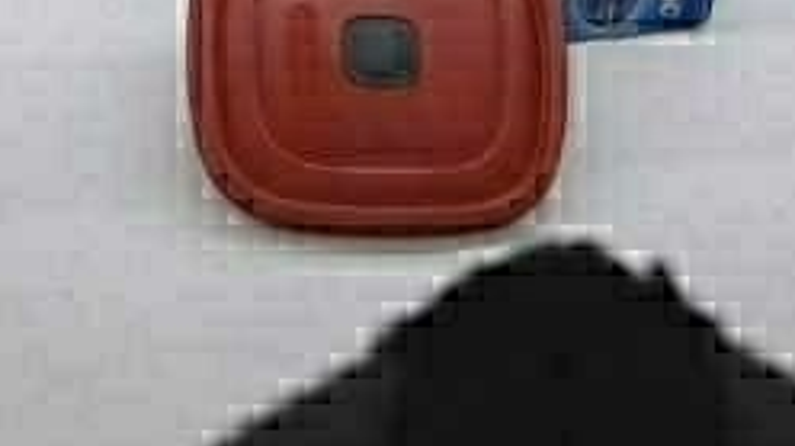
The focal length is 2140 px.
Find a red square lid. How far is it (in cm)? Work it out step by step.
Pixel: (376, 27)
Endpoints: (190, 57), (565, 57)
Size in pixels = 565 - 190 = 375 px
Actual size ≈ 13.8 cm
Depth = focal length * actual size / size in pixels = 2140 * 13.8 / 375 = 78.8 cm
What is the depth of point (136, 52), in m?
0.821
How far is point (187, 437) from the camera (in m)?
0.672
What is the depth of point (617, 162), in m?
0.815
